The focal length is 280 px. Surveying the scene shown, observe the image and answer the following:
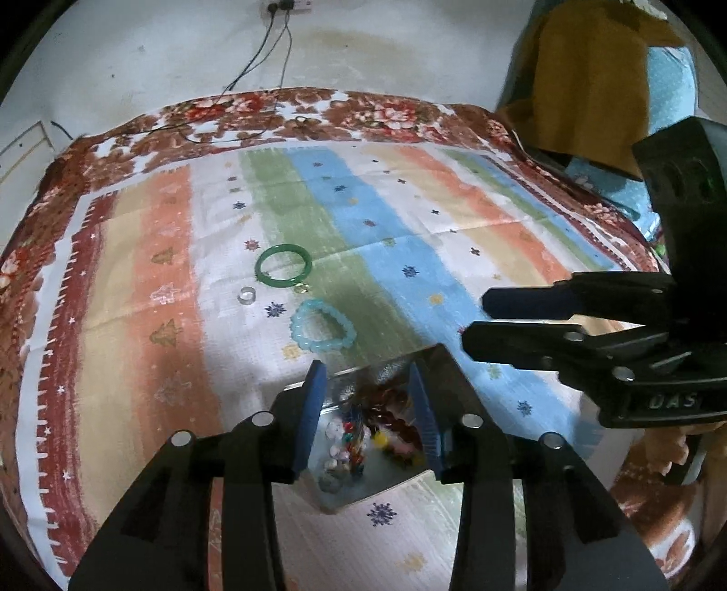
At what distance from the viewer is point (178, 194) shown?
411 millimetres

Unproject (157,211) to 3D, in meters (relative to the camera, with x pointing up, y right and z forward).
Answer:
(0.157, -0.372, 0.372)

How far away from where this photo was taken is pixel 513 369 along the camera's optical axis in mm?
304

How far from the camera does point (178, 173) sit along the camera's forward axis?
0.457 meters

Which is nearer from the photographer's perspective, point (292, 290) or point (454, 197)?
point (292, 290)

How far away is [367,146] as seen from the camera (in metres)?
0.693

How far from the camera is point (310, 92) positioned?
78.7 centimetres

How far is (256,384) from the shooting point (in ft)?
0.789

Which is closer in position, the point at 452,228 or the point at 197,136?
the point at 452,228

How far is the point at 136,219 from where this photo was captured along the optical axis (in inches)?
13.80

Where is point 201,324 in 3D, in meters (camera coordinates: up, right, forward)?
(-0.027, -0.183, 0.268)

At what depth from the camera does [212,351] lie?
25.1 centimetres

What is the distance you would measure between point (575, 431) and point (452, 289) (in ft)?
0.862

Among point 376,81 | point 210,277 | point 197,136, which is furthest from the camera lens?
point 376,81

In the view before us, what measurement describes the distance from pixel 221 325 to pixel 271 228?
0.596ft

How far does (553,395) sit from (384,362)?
0.243 m

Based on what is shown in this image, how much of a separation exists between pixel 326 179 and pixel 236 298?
13.06 inches

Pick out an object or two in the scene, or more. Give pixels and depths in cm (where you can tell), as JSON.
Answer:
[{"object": "small clear ring", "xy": [246, 296]}, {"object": "green bangle", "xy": [284, 265]}, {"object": "shiny metal box", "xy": [436, 359], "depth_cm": 23.5}, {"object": "striped cloth", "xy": [409, 255], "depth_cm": 41.0}, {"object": "light blue bead bracelet", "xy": [323, 326]}]
